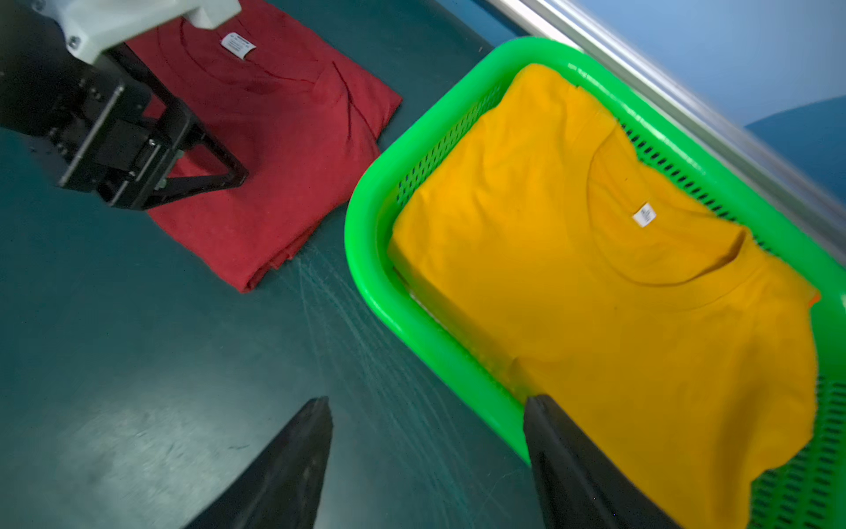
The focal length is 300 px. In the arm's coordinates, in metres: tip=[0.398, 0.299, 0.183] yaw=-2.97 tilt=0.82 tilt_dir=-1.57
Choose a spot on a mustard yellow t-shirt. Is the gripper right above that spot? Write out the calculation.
Mustard yellow t-shirt: pixel (595, 329)
Spot straight below the gripper: (386, 392)
Error right in the picture ≈ 0.162 m
Error up in the picture ≈ 0.047 m
Picture right, in the arm's axes = (cos(yaw), sin(yaw)) = (cos(-2.97), sin(-2.97)) = (-0.985, -0.171)
Picture up, in the arm's axes = (-sin(yaw), cos(yaw)) = (0.171, -0.985)
Move = error right × picture right + error up × picture up = 0.162 × (-0.985, -0.171) + 0.047 × (0.171, -0.985) = (-0.152, -0.074) m
New position = tip + move = (0.398, 0.299) + (-0.152, -0.074) = (0.246, 0.225) m
Distance to move = √((-0.152)² + (-0.074)²) = 0.169 m
Lined up (within 0.02 m)? 0.169 ≥ 0.02, so no
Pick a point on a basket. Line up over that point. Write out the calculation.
Basket: pixel (362, 239)
Spot straight below the gripper: (386, 392)
Error right in the picture ≈ -0.026 m
Error up in the picture ≈ 0.090 m
Picture right, in the arm's axes = (cos(yaw), sin(yaw)) = (cos(-2.97), sin(-2.97)) = (-0.985, -0.171)
Picture up, in the arm's axes = (-sin(yaw), cos(yaw)) = (0.171, -0.985)
Move = error right × picture right + error up × picture up = -0.026 × (-0.985, -0.171) + 0.090 × (0.171, -0.985) = (0.041, -0.084) m
New position = tip + move = (0.398, 0.299) + (0.041, -0.084) = (0.439, 0.215) m
Distance to move = √(0.041² + (-0.084)²) = 0.093 m
Lined up before moving (within 0.02 m)? 0.093 ≥ 0.02, so no
